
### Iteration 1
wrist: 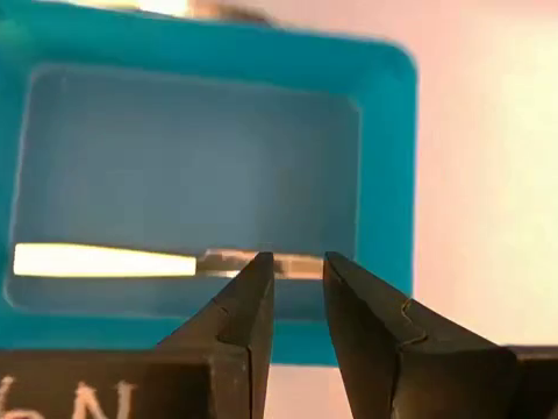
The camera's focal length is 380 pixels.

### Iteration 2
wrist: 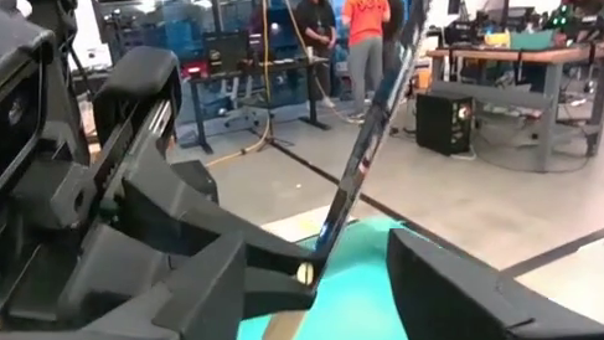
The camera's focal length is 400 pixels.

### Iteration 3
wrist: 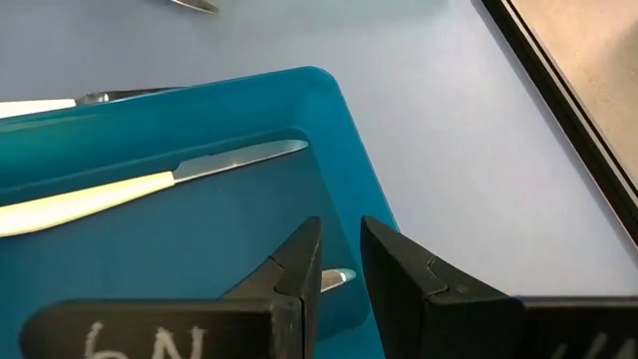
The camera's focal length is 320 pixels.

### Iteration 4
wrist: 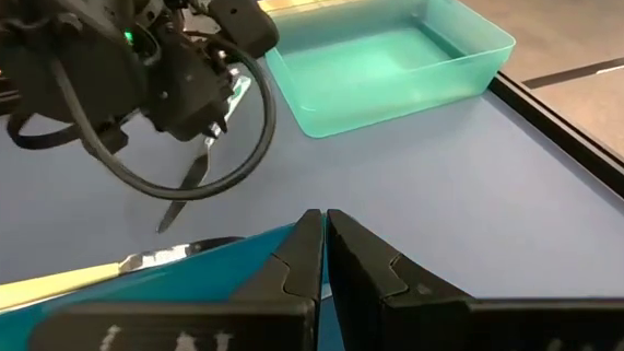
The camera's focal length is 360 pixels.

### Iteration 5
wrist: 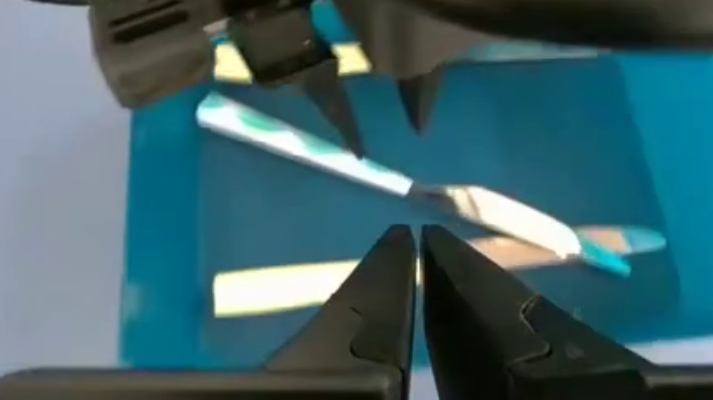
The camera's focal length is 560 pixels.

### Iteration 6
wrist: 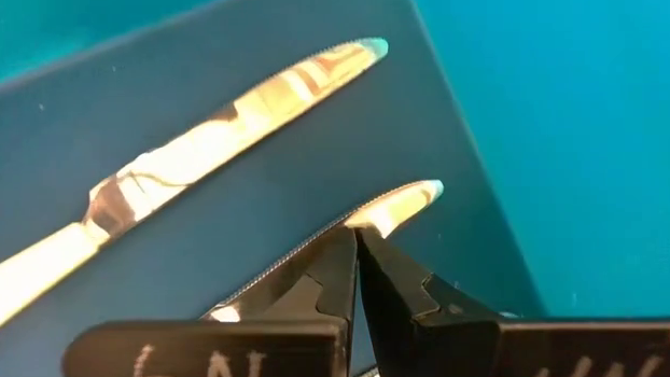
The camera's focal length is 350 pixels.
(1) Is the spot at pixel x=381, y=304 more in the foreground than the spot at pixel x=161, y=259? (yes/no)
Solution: yes
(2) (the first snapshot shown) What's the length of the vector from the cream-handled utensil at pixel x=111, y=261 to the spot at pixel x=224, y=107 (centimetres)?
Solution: 13.3 centimetres
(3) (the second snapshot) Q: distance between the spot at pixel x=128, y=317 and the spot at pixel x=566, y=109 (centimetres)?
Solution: 404.5 centimetres
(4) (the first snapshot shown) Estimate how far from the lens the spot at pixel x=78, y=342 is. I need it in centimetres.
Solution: 21.8 centimetres
